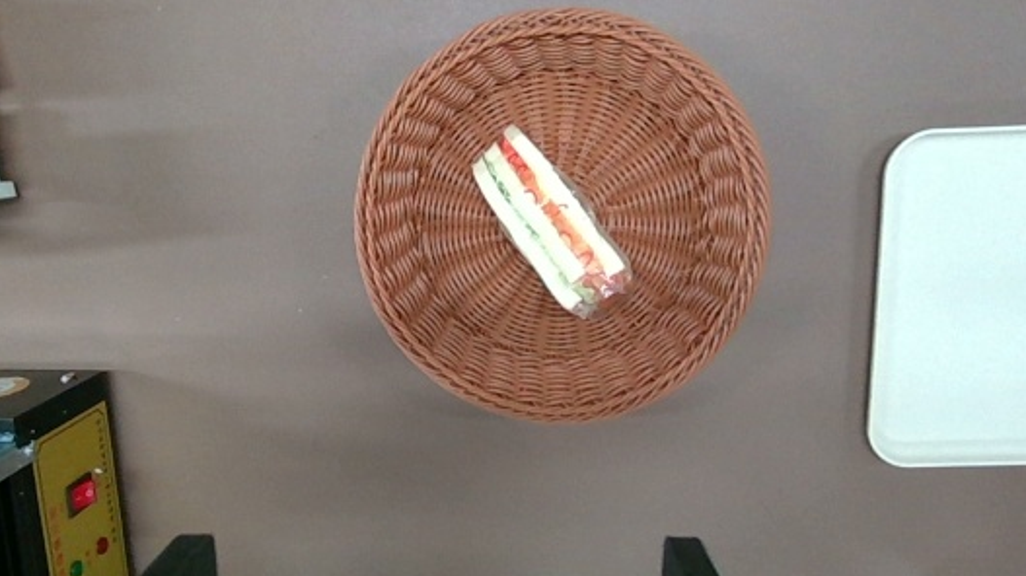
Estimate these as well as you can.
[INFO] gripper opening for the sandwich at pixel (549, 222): 5.1 centimetres
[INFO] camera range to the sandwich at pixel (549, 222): 49.2 centimetres
